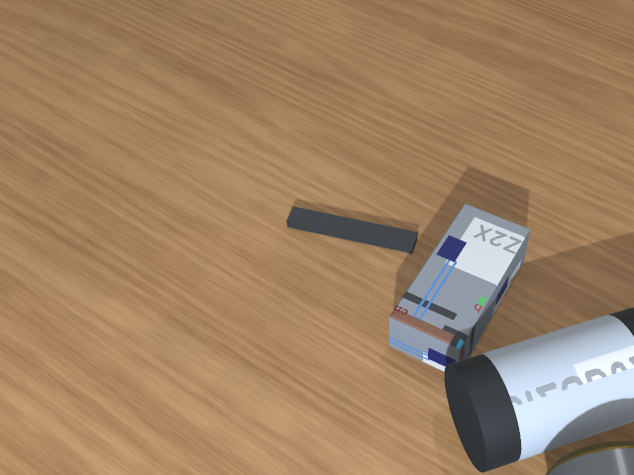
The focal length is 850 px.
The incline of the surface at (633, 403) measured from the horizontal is 66 deg.
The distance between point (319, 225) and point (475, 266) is 9 cm.
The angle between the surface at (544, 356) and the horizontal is 11 deg.
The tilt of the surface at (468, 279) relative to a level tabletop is 0 deg.
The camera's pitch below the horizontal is 50 deg.
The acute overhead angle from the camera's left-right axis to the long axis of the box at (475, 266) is 58 deg.
